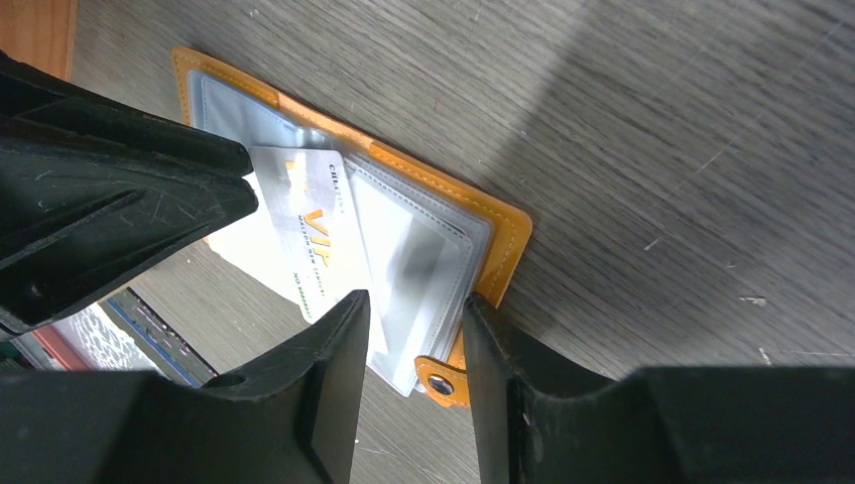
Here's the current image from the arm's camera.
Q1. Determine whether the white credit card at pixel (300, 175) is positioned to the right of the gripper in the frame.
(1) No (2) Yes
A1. (1)

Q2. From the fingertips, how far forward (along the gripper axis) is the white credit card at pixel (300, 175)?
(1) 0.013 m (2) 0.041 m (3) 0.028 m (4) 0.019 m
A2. (2)

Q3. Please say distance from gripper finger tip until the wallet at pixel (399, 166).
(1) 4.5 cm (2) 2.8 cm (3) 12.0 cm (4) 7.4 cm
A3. (1)

